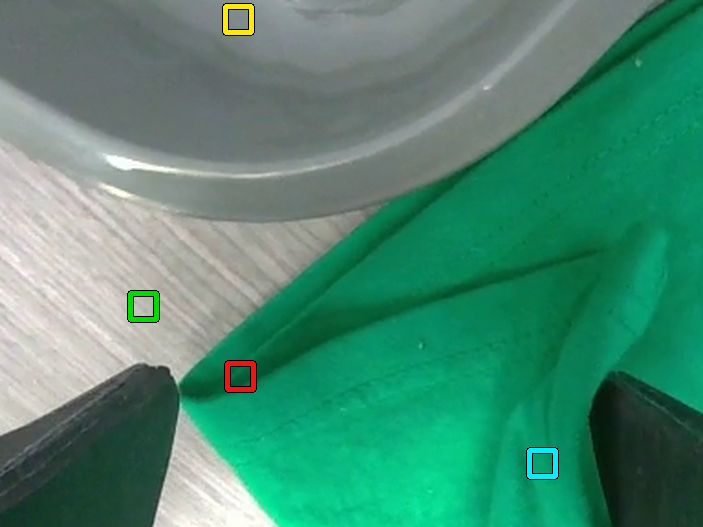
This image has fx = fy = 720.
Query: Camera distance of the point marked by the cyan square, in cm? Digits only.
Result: 15.4
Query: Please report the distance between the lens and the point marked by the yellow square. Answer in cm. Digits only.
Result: 15.2
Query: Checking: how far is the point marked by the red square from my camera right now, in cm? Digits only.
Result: 16.8
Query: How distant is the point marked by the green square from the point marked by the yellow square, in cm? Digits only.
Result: 7.2
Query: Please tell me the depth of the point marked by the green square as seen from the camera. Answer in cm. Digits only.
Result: 17.9
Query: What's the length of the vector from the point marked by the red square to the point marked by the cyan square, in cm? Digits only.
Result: 7.2
